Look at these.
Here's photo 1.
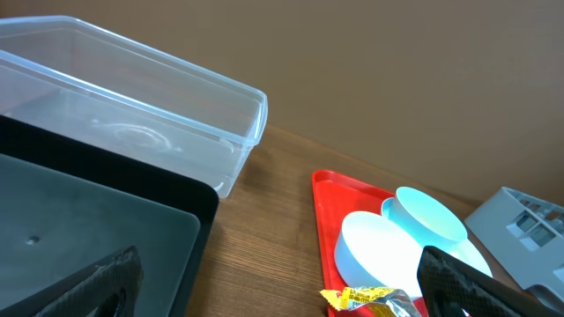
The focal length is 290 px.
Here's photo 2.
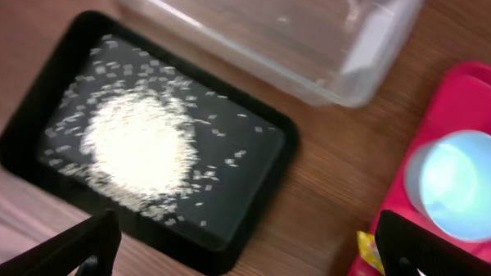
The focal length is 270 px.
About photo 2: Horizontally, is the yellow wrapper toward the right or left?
Right.
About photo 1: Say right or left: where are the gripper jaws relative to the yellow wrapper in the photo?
Left.
